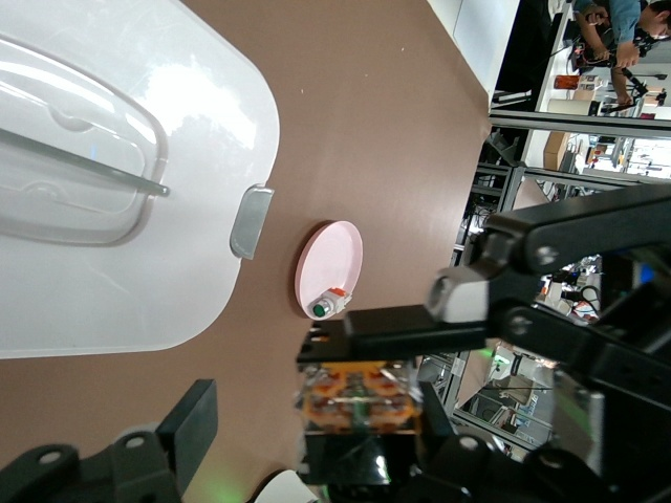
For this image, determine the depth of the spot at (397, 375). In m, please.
0.135 m from the camera.
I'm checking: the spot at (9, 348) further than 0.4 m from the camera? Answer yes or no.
No.
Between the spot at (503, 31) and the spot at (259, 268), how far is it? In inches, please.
roughly 41.8 in
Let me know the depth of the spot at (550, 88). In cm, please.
Estimated at 186.6 cm.
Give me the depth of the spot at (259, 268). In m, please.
Looks like 0.595 m.
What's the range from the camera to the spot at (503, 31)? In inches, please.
Approximately 46.0 in.
